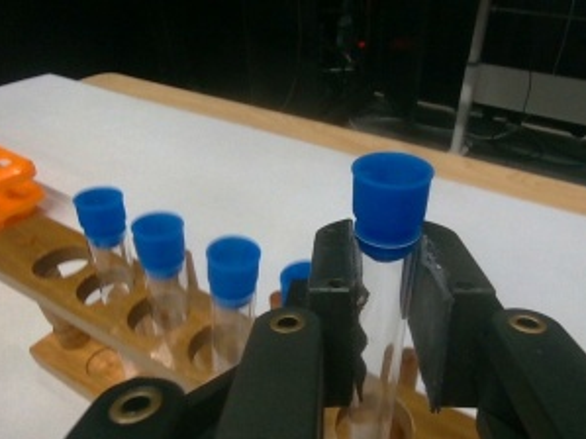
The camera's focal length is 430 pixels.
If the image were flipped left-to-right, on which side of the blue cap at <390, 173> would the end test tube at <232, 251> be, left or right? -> right
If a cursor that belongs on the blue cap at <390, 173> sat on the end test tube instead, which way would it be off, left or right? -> left
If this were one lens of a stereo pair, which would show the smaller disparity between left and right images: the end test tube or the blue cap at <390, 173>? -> the end test tube
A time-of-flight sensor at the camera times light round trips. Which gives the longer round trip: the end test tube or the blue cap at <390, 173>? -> the end test tube
